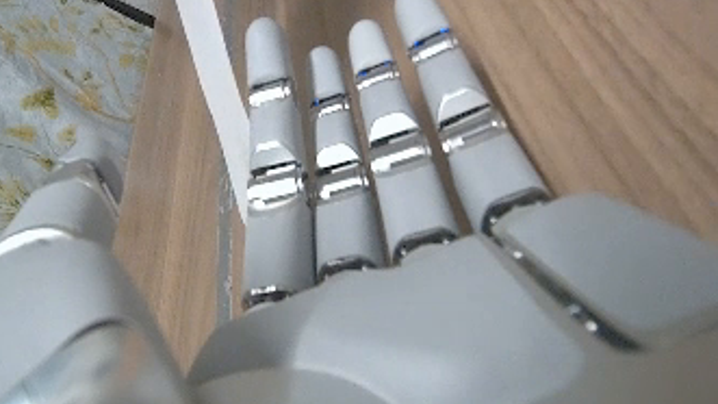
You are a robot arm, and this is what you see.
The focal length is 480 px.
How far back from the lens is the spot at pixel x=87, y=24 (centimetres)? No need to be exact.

70 cm

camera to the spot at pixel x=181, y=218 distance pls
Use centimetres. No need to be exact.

39 cm

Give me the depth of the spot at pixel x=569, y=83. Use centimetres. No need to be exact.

17 cm

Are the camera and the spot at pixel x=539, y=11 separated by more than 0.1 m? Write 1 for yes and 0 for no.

1

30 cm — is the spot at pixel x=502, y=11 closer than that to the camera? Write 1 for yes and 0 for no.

1

